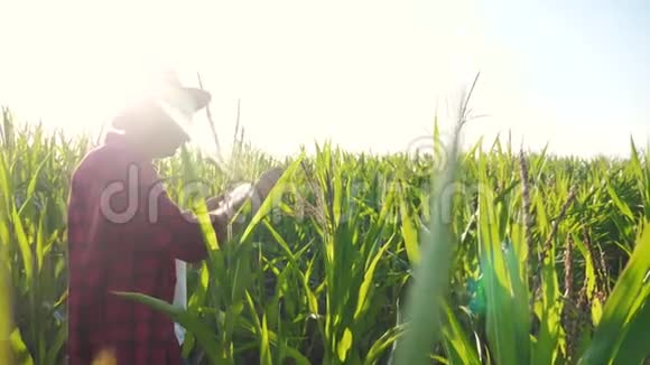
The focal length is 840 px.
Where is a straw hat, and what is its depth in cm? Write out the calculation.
Position in the image: (167, 101)
Edge pixels: (115, 118), (210, 94)
Apparent span = sqrt((210 - 115)^2 + (118 - 94)^2) = 98 px
Real span ≈ 32.0 cm
Depth = focal length * real span / apparent span = 840 * 32.0 / 98 = 274.3 cm
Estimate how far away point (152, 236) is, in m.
3.433
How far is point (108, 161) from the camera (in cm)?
340.6
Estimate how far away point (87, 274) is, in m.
3.466
